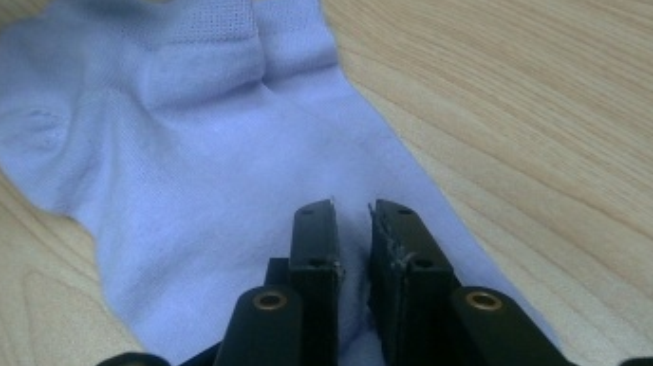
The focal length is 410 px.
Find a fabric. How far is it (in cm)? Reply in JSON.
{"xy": [185, 122], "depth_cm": 12.1}
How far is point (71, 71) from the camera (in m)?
0.127
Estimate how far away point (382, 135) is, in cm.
12.4
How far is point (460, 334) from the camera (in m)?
0.063
